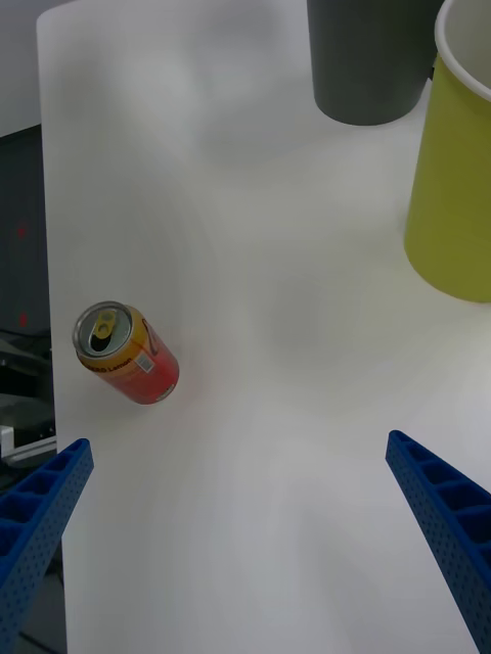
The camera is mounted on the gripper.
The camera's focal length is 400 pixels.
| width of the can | 63 mm |
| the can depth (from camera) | 337 mm |
